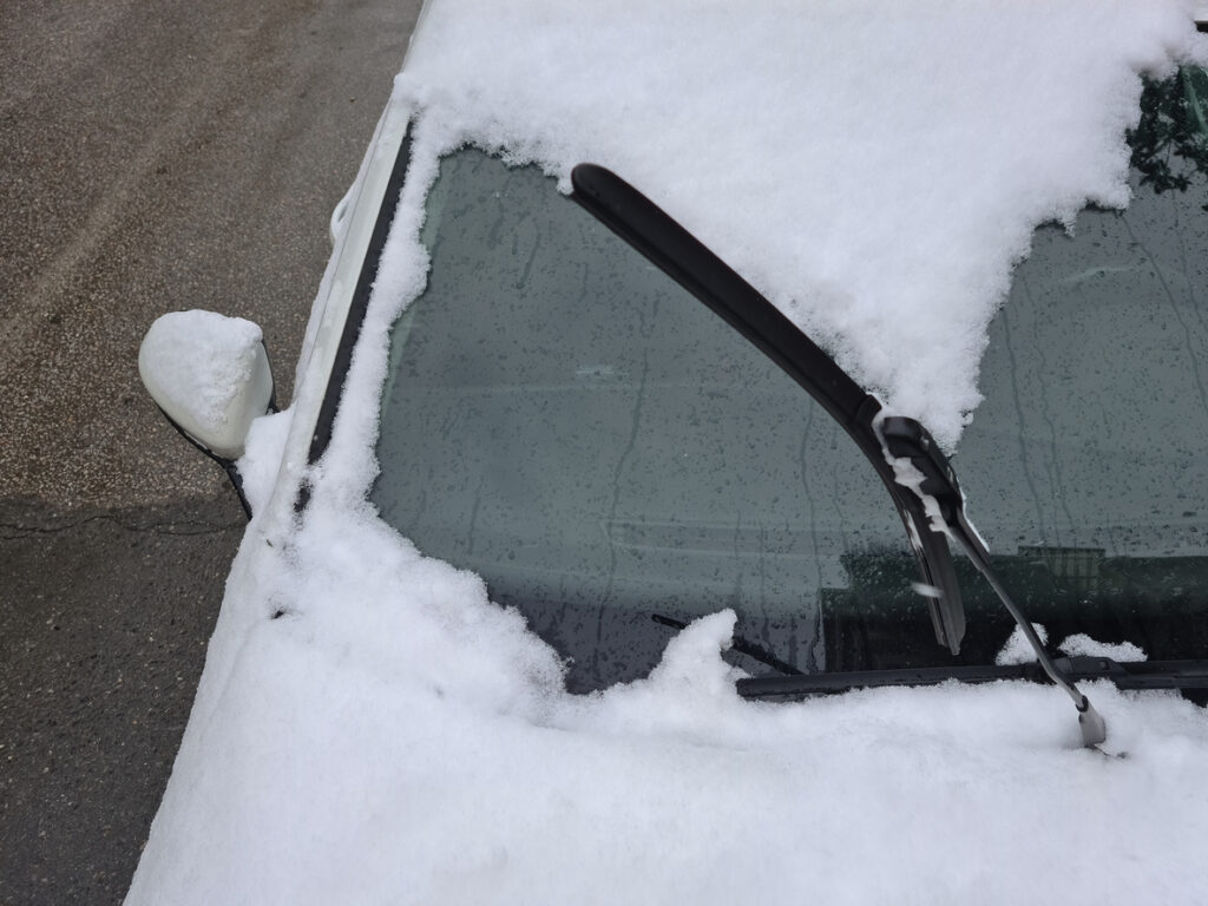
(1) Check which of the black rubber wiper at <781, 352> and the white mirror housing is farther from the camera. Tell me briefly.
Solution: The white mirror housing is farther.
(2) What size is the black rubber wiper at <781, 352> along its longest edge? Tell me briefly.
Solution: I make the black rubber wiper at <781, 352> about 51.0 centimeters.
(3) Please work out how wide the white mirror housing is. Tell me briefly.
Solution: 18.7 centimeters wide.
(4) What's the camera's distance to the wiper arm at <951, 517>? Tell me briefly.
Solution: The depth is 116.7 centimeters.
